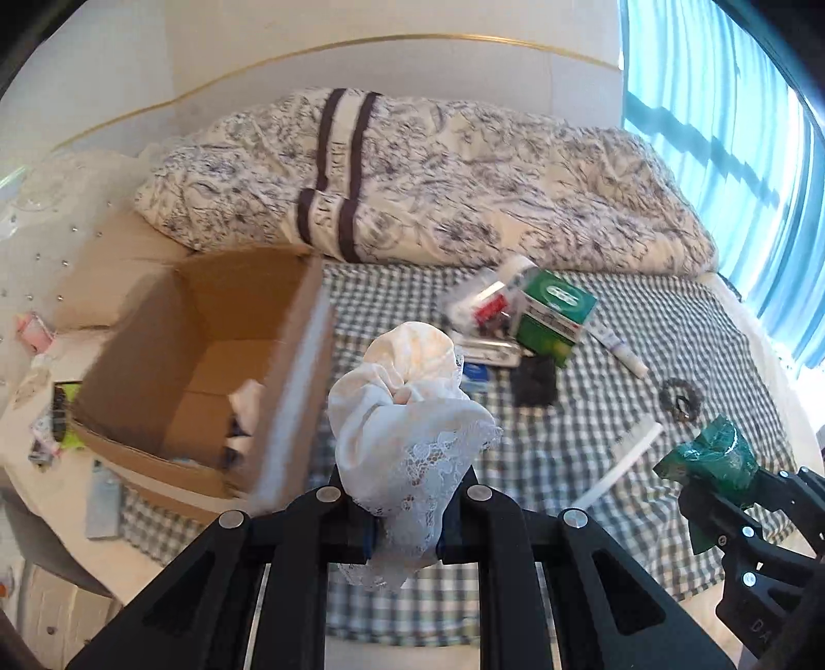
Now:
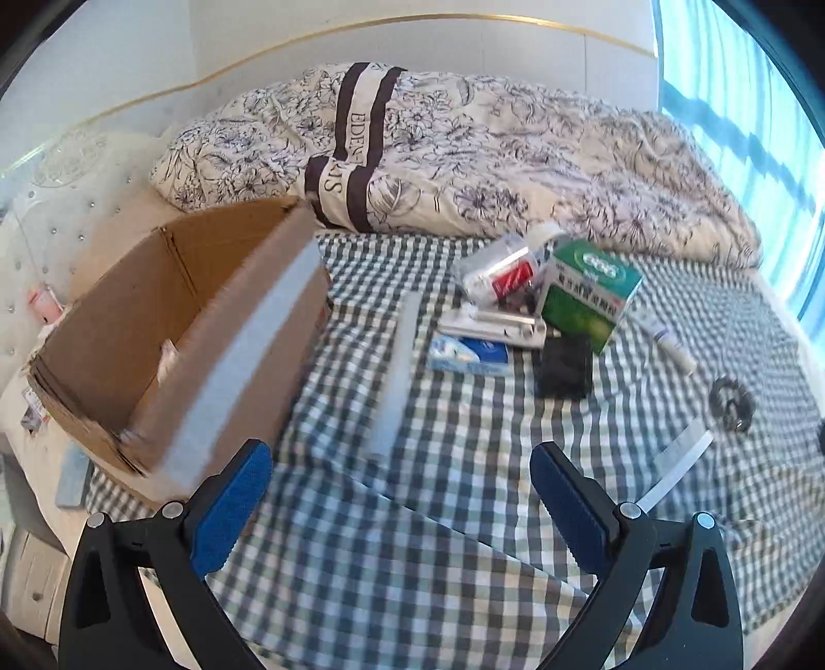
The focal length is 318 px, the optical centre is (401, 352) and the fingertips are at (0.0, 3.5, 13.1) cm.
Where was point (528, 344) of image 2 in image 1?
[504, 364]
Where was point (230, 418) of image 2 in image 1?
[291, 444]
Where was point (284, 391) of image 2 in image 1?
[314, 416]
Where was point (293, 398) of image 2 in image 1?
[318, 420]
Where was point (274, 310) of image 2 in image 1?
[308, 352]
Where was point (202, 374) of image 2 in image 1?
[276, 413]
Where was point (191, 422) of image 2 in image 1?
[272, 451]
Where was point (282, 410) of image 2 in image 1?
[314, 431]
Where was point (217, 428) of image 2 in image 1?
[284, 453]
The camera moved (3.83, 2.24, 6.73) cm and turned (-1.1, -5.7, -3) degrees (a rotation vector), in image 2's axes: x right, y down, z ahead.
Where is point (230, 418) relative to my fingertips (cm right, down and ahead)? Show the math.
Same point in image 1: (291, 444)
Lens distortion: too large to triangulate
Estimated depth: about 16.9 cm
Right of the camera: about -10.3 cm
Down from the camera: about 4.0 cm
Offset = (right, down, depth) - fingertips = (-10.3, 4.0, 16.9) - (0.0, 3.5, 13.1) = (-10.3, 0.5, 3.8) cm
Between the fingers? no
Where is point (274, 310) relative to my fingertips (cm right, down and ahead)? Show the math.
Same point in image 1: (308, 352)
Lens distortion: too large to triangulate
Estimated depth: about 22.0 cm
Right of the camera: about -9.4 cm
Down from the camera: about -3.2 cm
Offset = (right, down, depth) - fingertips = (-9.4, -3.2, 22.0) - (0.0, 3.5, 13.1) = (-9.4, -6.7, 8.9) cm
Between the fingers? no
